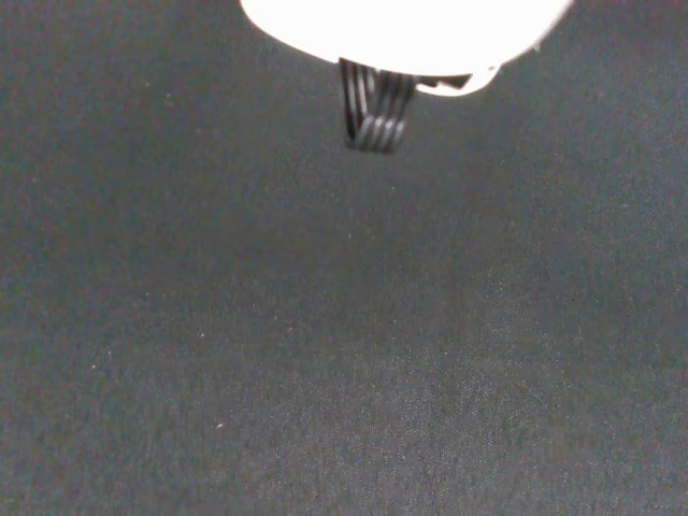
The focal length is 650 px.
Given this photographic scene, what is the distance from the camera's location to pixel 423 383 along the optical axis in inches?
8.87

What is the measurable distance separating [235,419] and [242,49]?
13.0cm

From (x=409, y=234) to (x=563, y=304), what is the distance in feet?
0.19

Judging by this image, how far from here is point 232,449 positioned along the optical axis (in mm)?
224

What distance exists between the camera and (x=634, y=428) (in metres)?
0.22

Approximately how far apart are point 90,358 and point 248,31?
0.13 metres

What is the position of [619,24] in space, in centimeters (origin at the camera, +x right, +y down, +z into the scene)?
(9.6, -8.3, 23.5)

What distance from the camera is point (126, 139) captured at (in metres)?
0.23

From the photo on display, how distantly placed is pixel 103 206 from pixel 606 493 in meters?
0.20

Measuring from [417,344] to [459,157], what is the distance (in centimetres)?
6.7

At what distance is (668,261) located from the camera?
0.23 metres

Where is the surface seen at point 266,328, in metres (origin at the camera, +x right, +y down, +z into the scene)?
(-0.028, 0.024, 0.227)

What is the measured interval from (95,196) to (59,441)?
8.5 cm

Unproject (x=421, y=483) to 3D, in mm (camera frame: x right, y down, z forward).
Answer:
(25, 76, 223)

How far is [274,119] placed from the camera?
23.3cm

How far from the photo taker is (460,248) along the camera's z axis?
0.23m

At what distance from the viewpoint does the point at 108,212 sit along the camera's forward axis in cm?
23.1

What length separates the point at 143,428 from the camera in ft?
0.74
